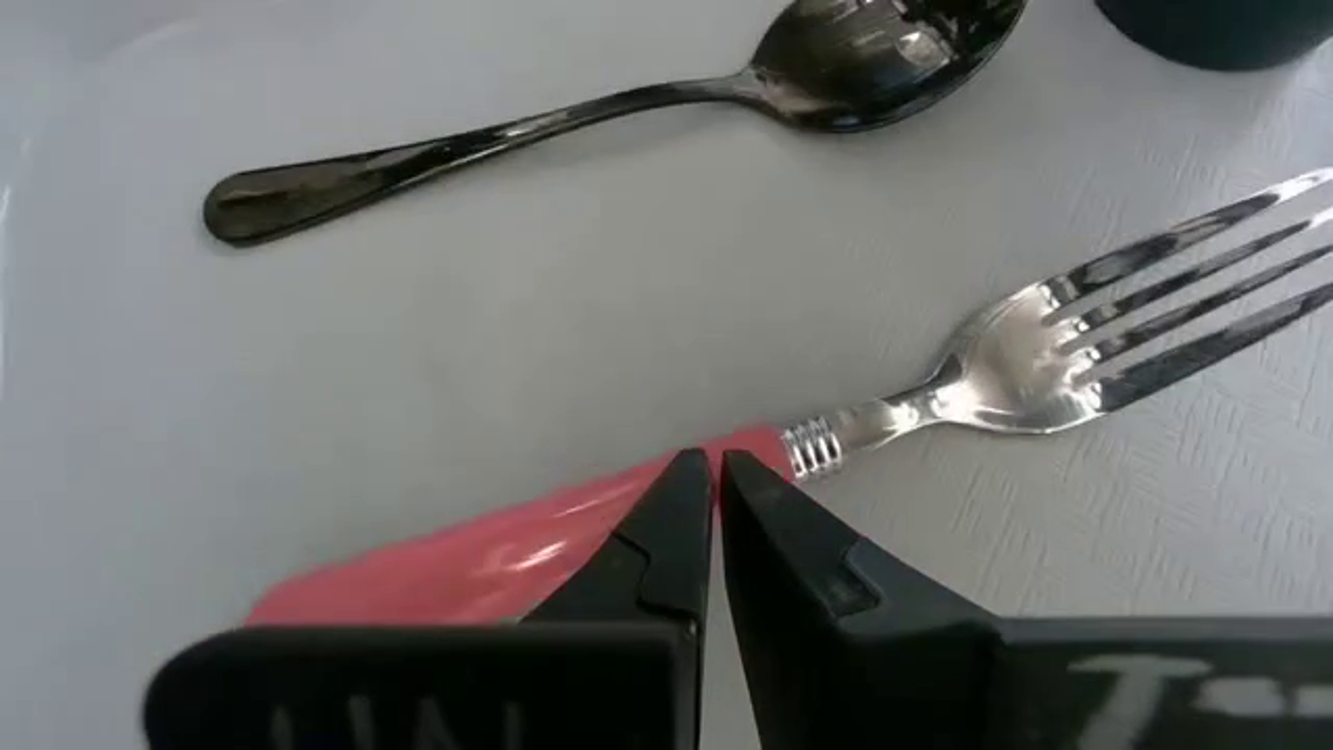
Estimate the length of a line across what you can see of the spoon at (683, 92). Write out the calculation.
Actual span ≈ 18.2 cm
Edge pixels: (224, 179), (1008, 32)
Span in pixels = √((1008 - 224)² + (179 - 32)²) = 798 px
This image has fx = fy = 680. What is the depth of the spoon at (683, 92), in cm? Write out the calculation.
Distance = focal length · actual span / span in pixels = 680 · 18.2 / 798 = 15.5 cm
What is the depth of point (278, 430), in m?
0.14
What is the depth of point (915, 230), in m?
0.15
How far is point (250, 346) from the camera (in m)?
0.14
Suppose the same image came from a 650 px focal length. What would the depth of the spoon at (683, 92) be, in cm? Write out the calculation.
Distance = focal length · actual span / span in pixels = 650 · 18.2 / 798 = 14.8 cm
